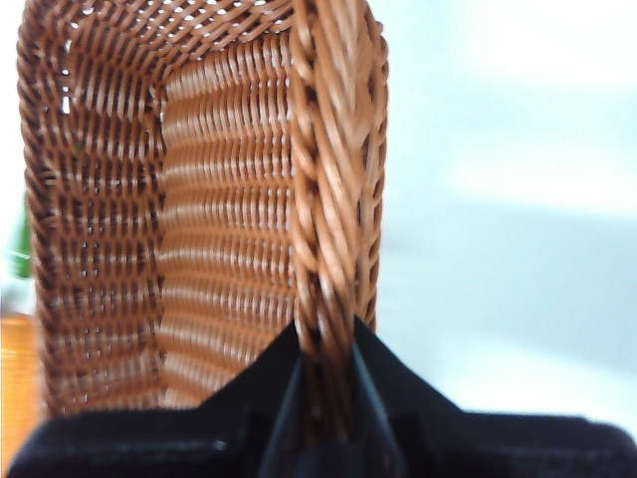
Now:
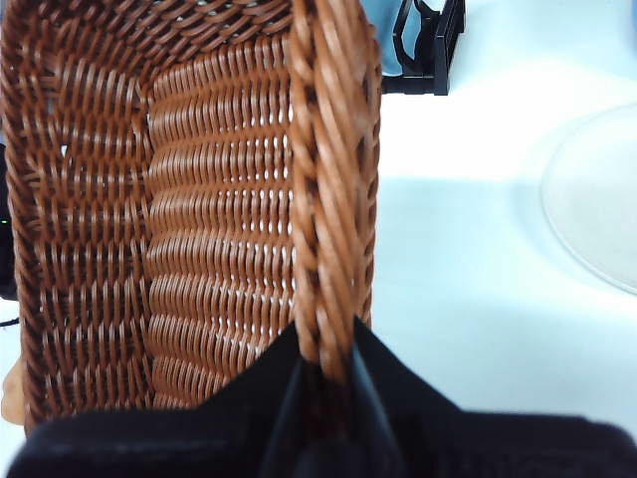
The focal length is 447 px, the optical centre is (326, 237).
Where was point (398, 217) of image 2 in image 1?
[408, 59]
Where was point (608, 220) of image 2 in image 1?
out of view
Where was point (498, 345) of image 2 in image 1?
[583, 295]
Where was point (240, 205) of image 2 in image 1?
moved
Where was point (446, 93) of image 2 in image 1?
out of view
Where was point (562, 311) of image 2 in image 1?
out of view
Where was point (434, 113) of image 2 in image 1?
out of view
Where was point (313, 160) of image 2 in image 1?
moved
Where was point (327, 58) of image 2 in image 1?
moved
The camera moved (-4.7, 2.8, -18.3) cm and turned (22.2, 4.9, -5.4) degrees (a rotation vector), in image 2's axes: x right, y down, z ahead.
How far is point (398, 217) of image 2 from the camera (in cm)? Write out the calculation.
Same point in image 1: (408, 59)
Lens distortion: small
Without the rotation = (408, 59) rotated by (-22.2, -4.9, 5.4) degrees = (372, 248)
Parallax in y = 248 - 217 = 31 px
Pixels from centre = 248 - 237 = 11 px
Depth = (focal length × move down - pixels from centre × move ahead) / parallax = (447 × 2.8 - 11 × (-18.3)) / 31 = (1251.6 - (-201.3)) / 31 = 1452.9 / 31 = 46.9 cm
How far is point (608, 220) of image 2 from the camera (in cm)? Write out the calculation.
Same point in image 1: out of view, so can't triangulate
Estimated depth ≈ 40.0 cm
